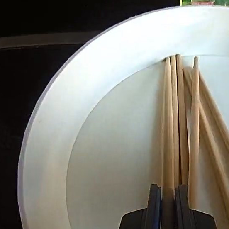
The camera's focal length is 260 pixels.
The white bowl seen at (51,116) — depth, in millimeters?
180 millimeters
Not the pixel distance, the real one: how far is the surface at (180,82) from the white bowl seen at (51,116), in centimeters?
12.2 centimeters
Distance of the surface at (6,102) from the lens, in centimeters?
28.9 centimeters
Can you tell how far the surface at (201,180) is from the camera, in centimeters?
17.8 centimeters
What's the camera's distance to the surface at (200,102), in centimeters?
21.6 centimeters
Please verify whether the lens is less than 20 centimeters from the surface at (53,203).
yes
